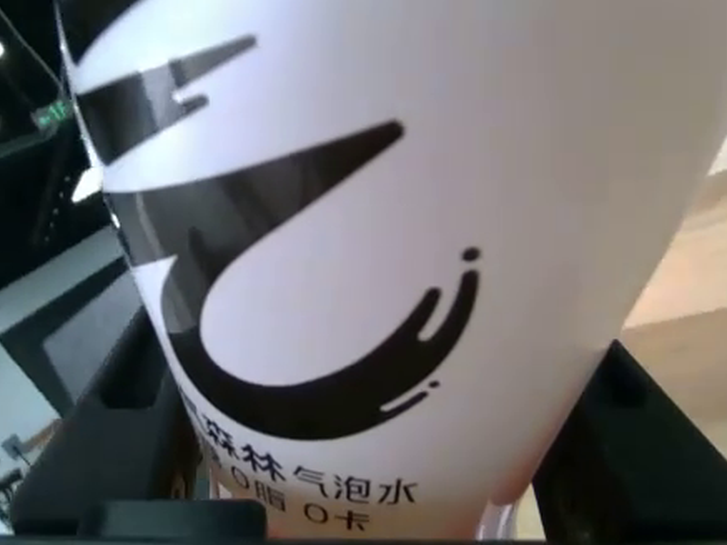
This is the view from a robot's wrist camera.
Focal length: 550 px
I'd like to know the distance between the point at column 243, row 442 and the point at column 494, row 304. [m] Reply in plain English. The direct distance between the point at column 243, row 442 and the point at column 494, row 304 works out to 0.037m.
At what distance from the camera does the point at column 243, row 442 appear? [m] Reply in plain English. The depth of the point at column 243, row 442 is 0.071m.
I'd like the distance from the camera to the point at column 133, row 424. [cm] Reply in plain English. Looking through the camera, the point at column 133, row 424 is about 7.5cm away.
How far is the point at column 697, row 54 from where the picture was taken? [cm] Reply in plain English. In camera coordinates, the point at column 697, row 54 has a depth of 5.0cm.
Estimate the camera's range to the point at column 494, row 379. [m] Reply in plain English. The depth of the point at column 494, row 379 is 0.063m.
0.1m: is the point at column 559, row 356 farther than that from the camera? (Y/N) N.
